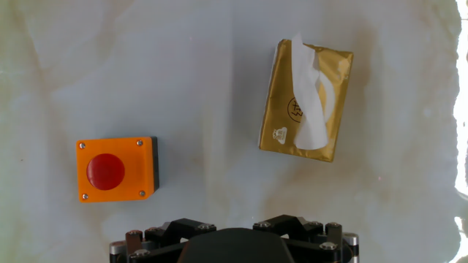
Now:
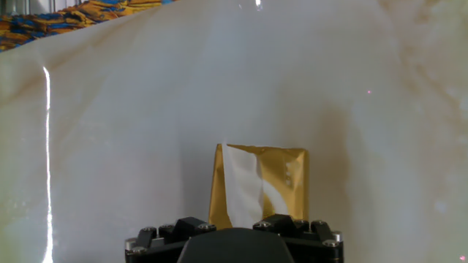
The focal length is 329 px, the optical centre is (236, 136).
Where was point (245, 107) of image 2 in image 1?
[295, 15]
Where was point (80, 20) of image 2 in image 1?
out of view
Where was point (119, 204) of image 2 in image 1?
[174, 84]
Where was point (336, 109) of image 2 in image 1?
[368, 28]
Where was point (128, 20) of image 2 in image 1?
out of view
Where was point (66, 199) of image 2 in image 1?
[120, 73]
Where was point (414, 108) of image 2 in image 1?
[424, 37]
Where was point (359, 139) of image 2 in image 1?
[381, 55]
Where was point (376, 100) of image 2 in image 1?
[398, 26]
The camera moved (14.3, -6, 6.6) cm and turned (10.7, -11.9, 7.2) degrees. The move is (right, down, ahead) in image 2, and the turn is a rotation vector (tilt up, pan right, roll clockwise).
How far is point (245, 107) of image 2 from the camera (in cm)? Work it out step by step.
Same point in image 1: (295, 15)
Lens distortion: small
Without the rotation = (295, 15) rotated by (-10.7, 11.9, -7.2) degrees = (352, 66)
Shift in x = 352 - 245 = 107 px
Pixels from centre = 352 - 236 = 116 px
Depth = (focal length · move right - pixels from centre · move ahead) / shift = (329 · 14.3 - 116 · 6.6) / 107 = (4704.7 - 765.6) / 107 = 3939.1 / 107 = 36.8 cm
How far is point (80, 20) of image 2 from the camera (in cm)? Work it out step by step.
Same point in image 1: out of view, so can't triangulate
Depth by eye ≈ 43.8 cm
